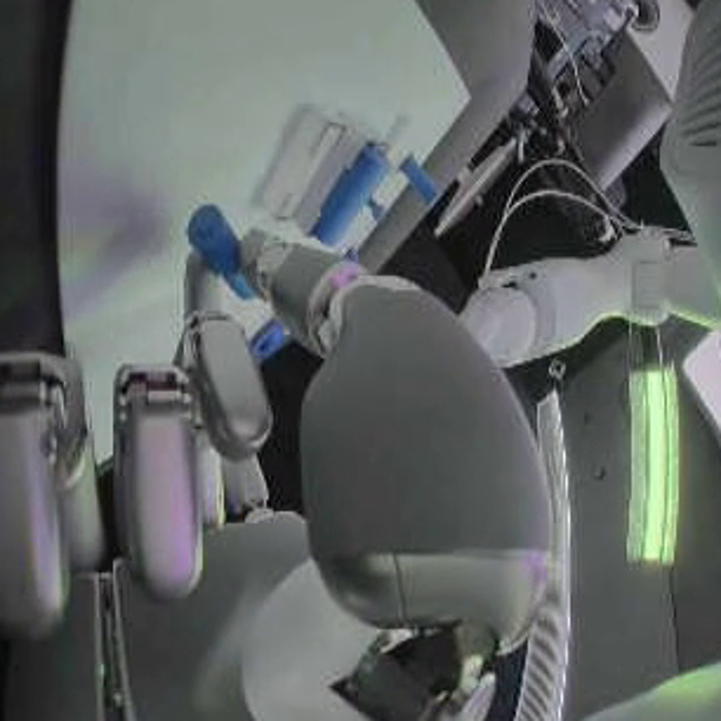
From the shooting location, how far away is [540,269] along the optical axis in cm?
42.6

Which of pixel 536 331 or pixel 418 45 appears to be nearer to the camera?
pixel 418 45

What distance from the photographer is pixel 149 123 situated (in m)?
0.075

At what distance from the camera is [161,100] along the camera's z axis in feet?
0.238

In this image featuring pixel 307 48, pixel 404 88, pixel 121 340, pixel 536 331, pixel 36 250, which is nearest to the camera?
pixel 36 250

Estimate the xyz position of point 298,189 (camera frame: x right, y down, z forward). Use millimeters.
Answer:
(-33, -77, 165)

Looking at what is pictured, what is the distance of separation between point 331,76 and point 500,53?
30.6 cm

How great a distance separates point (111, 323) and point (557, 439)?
3042mm

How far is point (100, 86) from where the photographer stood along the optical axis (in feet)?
0.171

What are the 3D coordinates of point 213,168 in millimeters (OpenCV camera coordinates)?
(-61, -67, 116)

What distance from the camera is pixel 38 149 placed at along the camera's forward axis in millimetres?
49

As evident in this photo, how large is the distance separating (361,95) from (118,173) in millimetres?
140

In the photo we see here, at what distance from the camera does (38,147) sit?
0.159 ft

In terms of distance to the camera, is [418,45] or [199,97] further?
[418,45]

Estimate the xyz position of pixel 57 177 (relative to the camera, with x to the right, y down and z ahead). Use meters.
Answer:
(-0.088, -0.044, 0.058)

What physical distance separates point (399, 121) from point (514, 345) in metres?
0.282

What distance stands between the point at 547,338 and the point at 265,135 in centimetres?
42.4

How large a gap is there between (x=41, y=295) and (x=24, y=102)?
7.0cm

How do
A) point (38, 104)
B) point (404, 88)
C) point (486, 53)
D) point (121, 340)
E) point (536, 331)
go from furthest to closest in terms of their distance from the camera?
point (536, 331) → point (486, 53) → point (404, 88) → point (121, 340) → point (38, 104)

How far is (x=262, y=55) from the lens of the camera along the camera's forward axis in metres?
0.092

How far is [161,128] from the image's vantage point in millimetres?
80

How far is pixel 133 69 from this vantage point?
5.7 cm

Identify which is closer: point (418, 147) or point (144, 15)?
point (144, 15)
